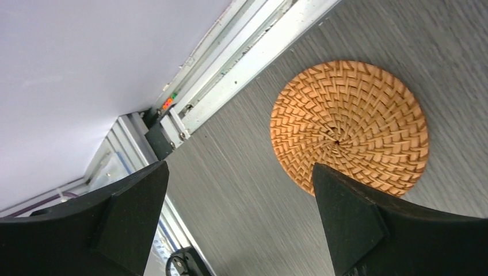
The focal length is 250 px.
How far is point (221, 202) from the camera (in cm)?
28.5
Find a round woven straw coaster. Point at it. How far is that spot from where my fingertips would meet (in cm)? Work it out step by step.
Where the fingertips would meet: at (238, 169), depth ≈ 14.9 cm
Round woven straw coaster: at (350, 126), depth ≈ 16.5 cm
Ahead = object depth - fingertip depth = 16.5 - 14.9 = 1.6 cm
Right of the fingertips ≈ 7.4 cm
Down from the fingertips ≈ -2.7 cm
Straight-line distance = √(ahead² + right² + down²) = √(1.6² + 7.4² + (-2.7)²) = 8.0 cm
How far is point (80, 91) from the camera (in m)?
0.237
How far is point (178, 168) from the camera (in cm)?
31.3
